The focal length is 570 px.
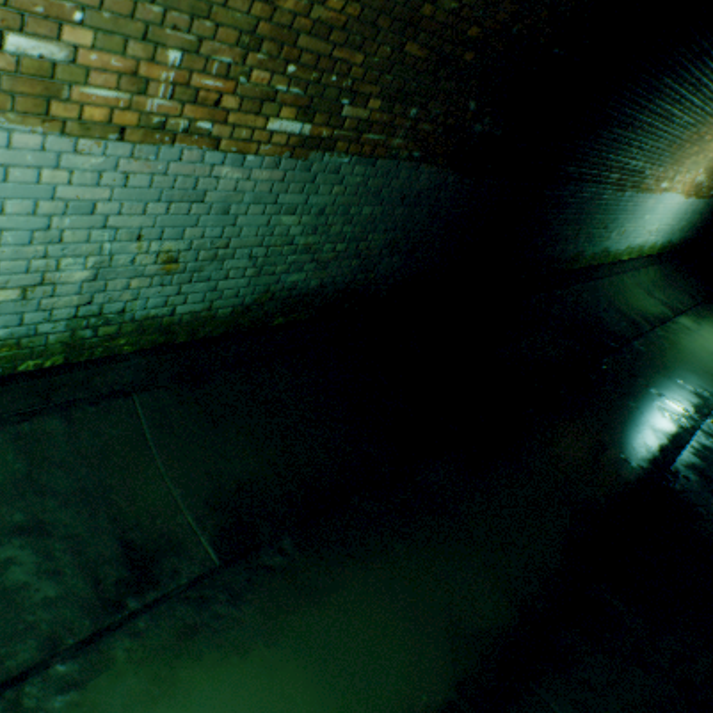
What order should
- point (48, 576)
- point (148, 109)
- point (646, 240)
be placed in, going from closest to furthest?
point (148, 109) → point (48, 576) → point (646, 240)

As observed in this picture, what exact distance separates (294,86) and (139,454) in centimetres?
269

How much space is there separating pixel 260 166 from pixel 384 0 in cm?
134

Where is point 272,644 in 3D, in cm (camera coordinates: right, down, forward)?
(-50, 170, 362)

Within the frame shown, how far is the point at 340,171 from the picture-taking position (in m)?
4.42

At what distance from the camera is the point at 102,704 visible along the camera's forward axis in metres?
3.07

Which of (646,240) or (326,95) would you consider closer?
(326,95)

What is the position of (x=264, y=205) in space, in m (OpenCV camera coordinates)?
(-0.68, -1.13, 4.11)

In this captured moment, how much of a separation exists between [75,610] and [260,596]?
1.09 meters

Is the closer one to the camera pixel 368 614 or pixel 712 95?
pixel 368 614

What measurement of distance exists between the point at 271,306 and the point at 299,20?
2349mm

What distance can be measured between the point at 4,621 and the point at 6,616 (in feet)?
0.09

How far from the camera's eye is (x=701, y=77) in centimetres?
702

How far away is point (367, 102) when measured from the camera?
13.4 feet

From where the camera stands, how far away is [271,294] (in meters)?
4.82

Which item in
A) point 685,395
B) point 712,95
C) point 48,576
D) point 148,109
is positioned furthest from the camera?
point 685,395

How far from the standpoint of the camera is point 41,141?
2801 mm

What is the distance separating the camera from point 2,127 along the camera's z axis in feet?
8.67

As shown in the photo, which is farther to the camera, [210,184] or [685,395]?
[685,395]

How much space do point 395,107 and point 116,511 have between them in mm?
3508

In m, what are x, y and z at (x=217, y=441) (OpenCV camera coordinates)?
(-1.05, 0.62, 4.42)

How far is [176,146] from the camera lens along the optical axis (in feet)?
10.9

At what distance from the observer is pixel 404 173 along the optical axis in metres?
5.00
